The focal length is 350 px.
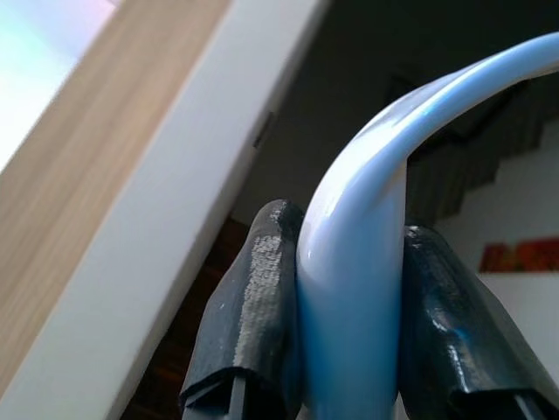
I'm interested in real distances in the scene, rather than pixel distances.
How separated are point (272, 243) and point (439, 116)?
3.7 centimetres

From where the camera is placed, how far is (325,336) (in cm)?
6.3

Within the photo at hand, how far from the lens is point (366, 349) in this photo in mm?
64

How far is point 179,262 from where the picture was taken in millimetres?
604

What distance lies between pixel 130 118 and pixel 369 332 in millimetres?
981

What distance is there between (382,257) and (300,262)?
14 millimetres

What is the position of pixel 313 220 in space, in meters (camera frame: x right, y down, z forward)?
(0.006, 0.003, 0.065)

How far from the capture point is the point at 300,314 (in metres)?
0.06

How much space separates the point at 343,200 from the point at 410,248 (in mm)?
16

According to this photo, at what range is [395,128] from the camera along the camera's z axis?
61 mm

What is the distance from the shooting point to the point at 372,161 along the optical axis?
0.06m

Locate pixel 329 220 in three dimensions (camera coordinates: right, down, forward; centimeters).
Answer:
(0.9, 0.3, 6.3)

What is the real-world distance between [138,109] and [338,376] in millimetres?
971

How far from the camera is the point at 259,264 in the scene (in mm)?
62

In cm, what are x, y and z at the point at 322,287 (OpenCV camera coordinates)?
(0.8, 1.5, 6.2)

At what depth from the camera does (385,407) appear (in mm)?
66

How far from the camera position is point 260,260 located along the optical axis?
2.50 inches
